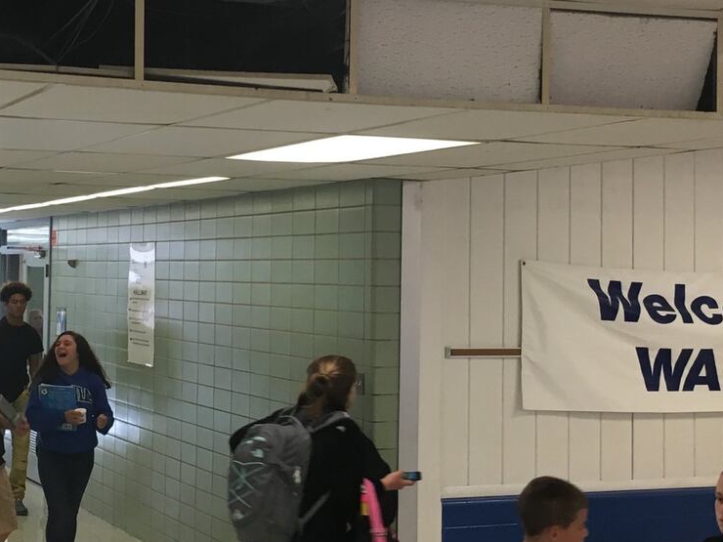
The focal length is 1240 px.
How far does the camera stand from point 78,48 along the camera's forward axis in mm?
3243

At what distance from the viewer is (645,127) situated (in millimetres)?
4238

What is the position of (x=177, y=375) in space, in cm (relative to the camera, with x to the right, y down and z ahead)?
(-127, 72, 849)

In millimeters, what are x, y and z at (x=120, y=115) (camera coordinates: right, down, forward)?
(-765, -492, 3944)

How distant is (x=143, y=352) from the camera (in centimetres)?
909

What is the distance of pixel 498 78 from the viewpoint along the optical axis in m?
3.73

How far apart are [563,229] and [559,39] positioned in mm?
2995

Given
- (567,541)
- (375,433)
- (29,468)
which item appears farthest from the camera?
(29,468)

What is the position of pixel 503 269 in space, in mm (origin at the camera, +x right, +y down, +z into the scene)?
(736, -7, 6535)

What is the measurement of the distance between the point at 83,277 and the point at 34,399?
11.4ft

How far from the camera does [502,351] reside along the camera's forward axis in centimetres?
648

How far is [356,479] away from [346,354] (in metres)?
1.89

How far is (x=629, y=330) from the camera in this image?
678 cm

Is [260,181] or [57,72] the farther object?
[260,181]

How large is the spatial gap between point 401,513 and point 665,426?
165 centimetres

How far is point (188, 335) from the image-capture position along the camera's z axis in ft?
27.5

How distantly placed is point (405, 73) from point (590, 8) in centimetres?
63

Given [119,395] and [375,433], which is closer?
[375,433]

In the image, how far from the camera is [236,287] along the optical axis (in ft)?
25.5

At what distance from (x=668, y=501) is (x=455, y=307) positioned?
5.40ft

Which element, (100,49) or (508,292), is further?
(508,292)

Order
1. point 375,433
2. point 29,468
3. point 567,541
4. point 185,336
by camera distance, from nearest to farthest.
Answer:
point 567,541
point 375,433
point 185,336
point 29,468

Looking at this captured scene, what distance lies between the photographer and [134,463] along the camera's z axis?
908 cm
